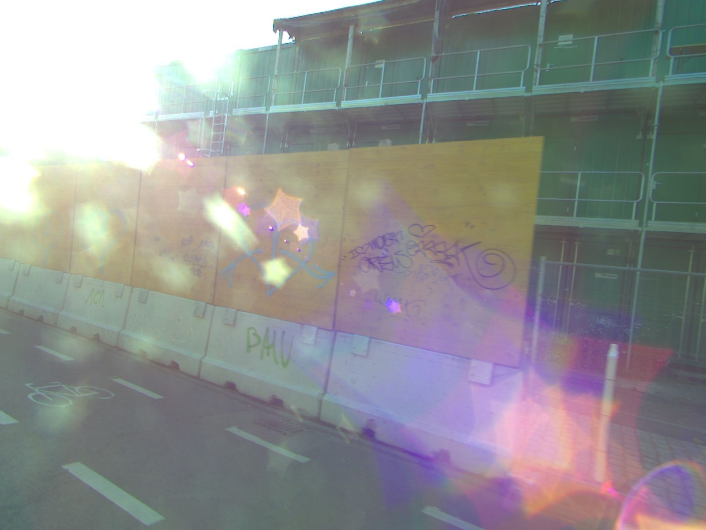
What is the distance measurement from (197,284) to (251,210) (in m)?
1.41

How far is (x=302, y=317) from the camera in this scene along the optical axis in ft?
17.2

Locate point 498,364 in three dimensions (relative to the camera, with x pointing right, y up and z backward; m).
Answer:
(1.36, -0.90, -4.13)

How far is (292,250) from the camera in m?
5.38

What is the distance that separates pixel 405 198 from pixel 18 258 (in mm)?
8995

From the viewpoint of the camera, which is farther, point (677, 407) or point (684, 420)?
point (677, 407)

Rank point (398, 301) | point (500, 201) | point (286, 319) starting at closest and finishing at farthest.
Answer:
point (500, 201), point (398, 301), point (286, 319)

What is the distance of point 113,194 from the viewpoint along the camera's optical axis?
7359 millimetres

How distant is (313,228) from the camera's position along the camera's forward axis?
5.21 metres

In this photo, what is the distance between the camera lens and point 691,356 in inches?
385

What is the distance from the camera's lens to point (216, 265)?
602 cm

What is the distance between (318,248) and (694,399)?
732 centimetres

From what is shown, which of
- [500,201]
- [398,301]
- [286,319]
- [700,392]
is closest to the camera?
[500,201]

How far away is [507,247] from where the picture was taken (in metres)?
4.15

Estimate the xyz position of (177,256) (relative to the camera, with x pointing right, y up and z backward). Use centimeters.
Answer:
(-266, 12, -645)

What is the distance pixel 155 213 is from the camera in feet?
22.3

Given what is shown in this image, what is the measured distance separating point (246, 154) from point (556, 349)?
10.1 meters

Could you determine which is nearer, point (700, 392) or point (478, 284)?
point (478, 284)

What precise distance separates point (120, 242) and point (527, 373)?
21.5ft

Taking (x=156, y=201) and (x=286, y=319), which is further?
(x=156, y=201)

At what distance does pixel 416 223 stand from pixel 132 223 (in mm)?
5017

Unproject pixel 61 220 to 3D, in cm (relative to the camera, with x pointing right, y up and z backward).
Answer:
(-572, 85, -823)

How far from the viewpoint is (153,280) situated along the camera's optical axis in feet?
22.1
